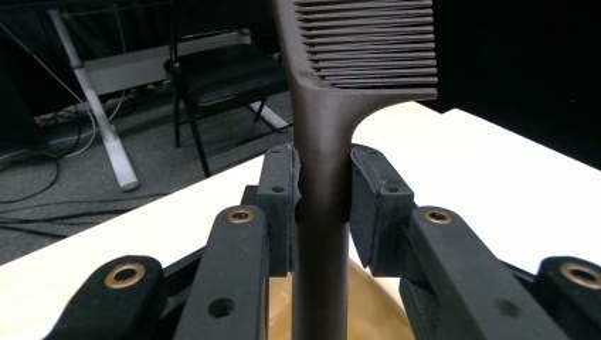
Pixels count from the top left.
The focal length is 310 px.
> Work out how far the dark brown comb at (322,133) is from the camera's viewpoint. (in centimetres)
9.8 centimetres
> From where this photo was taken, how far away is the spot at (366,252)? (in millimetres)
86 millimetres
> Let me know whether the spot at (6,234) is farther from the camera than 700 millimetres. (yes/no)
Yes
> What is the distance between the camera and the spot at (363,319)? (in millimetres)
170 millimetres
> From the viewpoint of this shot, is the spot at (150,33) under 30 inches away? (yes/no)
No
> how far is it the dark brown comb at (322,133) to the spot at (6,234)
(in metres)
1.465 metres
